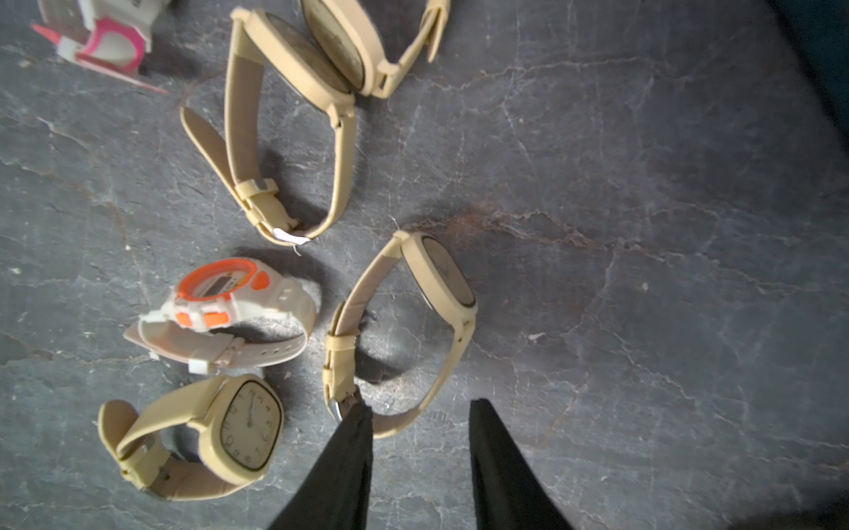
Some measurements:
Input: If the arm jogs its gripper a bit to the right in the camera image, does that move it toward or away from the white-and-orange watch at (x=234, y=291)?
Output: away from
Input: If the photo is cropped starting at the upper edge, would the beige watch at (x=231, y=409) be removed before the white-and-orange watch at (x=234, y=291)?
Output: no
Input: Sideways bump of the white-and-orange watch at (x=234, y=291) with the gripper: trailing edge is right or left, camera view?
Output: right
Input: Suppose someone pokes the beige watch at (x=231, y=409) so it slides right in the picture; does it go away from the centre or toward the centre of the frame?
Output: toward the centre
